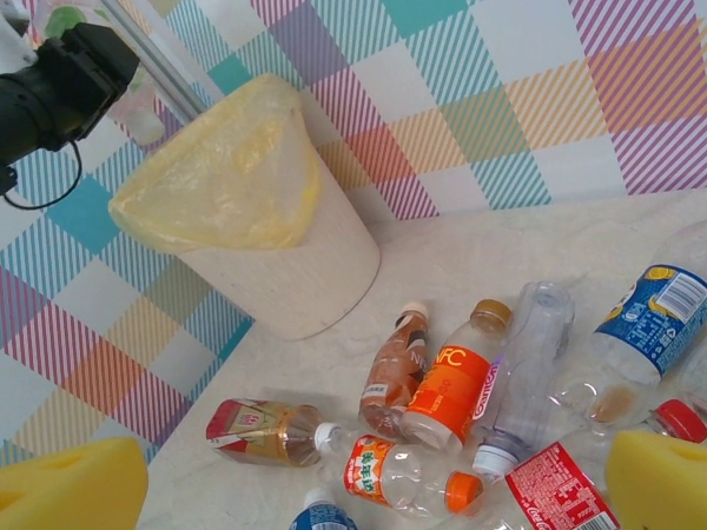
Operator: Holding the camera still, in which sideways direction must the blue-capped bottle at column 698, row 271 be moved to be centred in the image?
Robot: Left.
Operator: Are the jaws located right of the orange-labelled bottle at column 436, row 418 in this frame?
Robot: No.
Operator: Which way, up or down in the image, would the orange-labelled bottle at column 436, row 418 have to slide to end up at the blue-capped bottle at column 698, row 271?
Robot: Up.
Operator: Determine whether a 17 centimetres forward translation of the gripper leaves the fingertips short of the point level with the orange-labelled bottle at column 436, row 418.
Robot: Yes.
